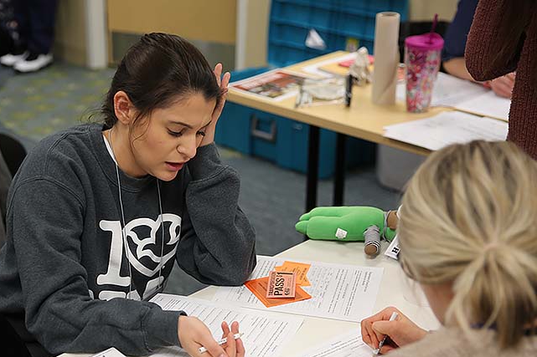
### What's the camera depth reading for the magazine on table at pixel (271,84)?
326 centimetres

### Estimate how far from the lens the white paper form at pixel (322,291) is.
233 centimetres

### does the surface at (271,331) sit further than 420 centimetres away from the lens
No

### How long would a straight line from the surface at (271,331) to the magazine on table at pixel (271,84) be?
121 centimetres

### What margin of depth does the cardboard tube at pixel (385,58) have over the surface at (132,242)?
71 centimetres

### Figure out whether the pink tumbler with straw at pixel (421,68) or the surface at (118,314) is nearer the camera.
The surface at (118,314)

